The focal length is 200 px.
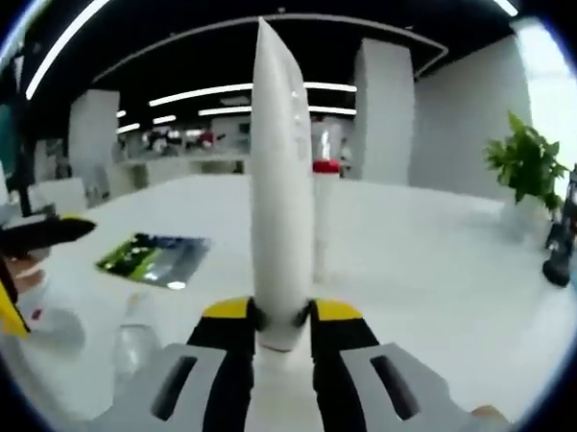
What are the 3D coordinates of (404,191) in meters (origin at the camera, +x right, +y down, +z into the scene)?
(0.494, -0.101, 0.763)

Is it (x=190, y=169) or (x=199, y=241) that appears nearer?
(x=199, y=241)

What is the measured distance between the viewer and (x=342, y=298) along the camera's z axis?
0.20 meters

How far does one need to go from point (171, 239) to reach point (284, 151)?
0.29 meters

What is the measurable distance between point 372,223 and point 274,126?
14.89 inches

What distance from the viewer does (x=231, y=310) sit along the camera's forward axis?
0.09 m

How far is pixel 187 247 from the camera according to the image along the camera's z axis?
27.3 cm

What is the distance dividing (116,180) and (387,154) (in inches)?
168.25

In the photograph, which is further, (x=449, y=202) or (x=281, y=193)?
(x=449, y=202)

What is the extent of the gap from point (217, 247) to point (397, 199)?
595mm

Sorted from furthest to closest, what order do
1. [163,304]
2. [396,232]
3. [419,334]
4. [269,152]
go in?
1. [396,232]
2. [163,304]
3. [419,334]
4. [269,152]

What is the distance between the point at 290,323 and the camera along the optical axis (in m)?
0.09

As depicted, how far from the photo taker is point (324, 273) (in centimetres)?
23.7

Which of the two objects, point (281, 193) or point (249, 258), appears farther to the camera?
point (249, 258)

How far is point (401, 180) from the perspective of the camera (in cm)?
239.2

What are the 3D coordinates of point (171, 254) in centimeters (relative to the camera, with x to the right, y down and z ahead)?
(-16.3, 5.6, 24.8)

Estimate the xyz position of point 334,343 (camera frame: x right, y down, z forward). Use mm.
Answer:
(17, 47, 64)

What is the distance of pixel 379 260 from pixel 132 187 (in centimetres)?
384.5

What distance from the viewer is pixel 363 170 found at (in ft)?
8.00

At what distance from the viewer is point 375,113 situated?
7.115 ft

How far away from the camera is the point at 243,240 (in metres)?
0.31

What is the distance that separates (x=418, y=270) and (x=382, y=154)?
2.48 meters

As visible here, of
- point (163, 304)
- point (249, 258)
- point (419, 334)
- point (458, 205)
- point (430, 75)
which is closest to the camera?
point (419, 334)
